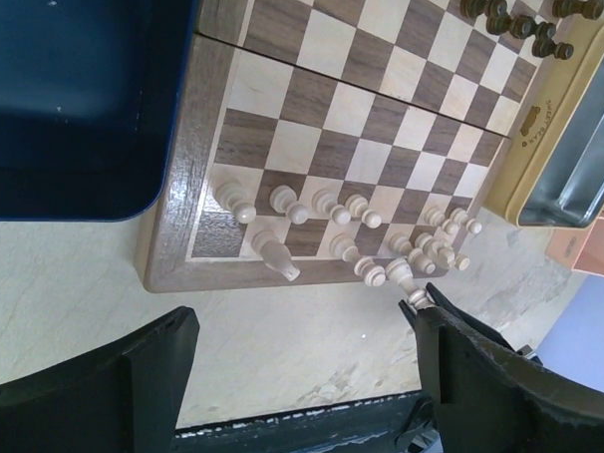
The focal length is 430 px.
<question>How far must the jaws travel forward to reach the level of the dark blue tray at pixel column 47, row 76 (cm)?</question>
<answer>9.9 cm</answer>
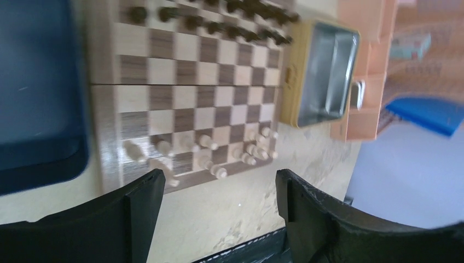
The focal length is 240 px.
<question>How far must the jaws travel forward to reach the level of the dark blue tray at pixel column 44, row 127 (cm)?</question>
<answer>7.6 cm</answer>
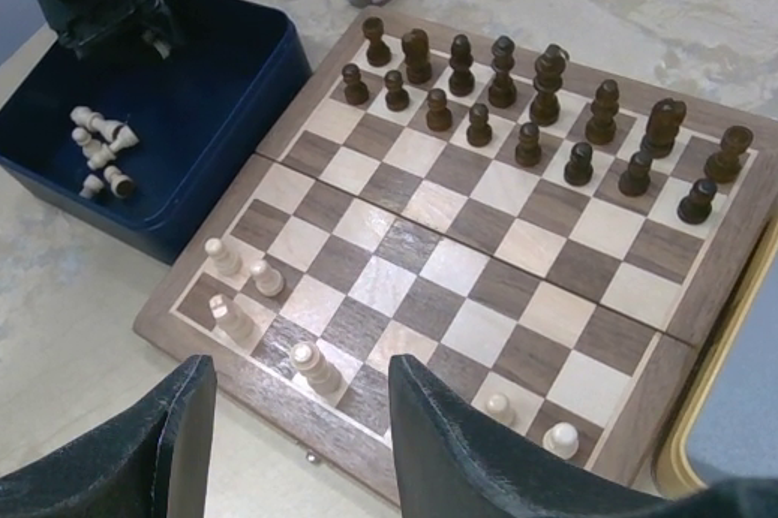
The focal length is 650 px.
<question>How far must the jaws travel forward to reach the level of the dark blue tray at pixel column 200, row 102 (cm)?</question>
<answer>35.4 cm</answer>
